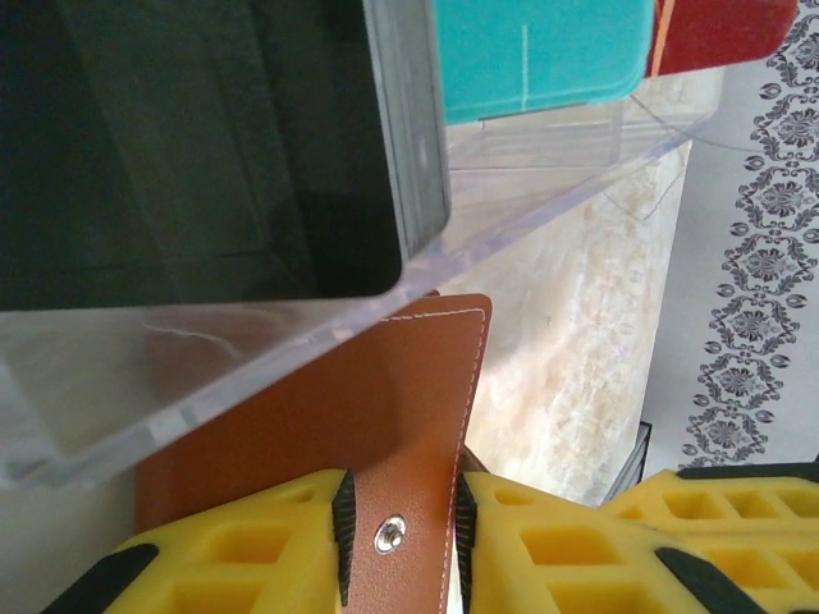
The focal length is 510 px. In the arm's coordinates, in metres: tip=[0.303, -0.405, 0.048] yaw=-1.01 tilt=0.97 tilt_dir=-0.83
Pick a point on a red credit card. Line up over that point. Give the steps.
Red credit card: pixel (698, 32)
Where the gripper would land: (368, 477)
Gap right in the image ≈ 0.022 m
Gap up in the image ≈ 0.077 m
Image right, in the arm's axes = (cos(yaw), sin(yaw)) = (cos(-1.01), sin(-1.01)) = (0.532, -0.847)
Image up, in the arm's axes = (-sin(yaw), cos(yaw)) = (0.847, 0.532)
Move = gap right · image right + gap up · image up = 0.022 · (0.532, -0.847) + 0.077 · (0.847, 0.532) = (0.077, 0.022) m
Target = tip + move = (0.303, -0.405) + (0.077, 0.022) = (0.380, -0.383) m
Length of the move = √(0.077² + 0.022²) = 0.080 m
Lined up before moving (within 0.02 m)? 0.080 ≥ 0.02, so no
